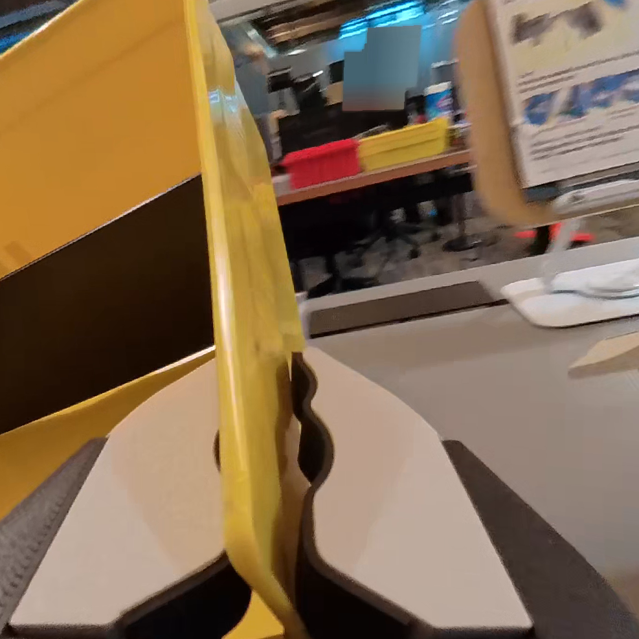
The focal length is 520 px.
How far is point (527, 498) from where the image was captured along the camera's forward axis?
1.174 ft

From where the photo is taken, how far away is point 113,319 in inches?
8.40

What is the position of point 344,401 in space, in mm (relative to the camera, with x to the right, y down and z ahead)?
(5, 18, 103)

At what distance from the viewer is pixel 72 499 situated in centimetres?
7.5

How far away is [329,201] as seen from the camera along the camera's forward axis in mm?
2125

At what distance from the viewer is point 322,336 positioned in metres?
0.72

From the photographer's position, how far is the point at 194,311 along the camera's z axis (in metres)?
0.22

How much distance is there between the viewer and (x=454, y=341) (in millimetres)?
621

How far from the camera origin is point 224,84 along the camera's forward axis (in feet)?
0.65

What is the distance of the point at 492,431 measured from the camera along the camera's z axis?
438mm

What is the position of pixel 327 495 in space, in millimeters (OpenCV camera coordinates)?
(1, 29, 80)
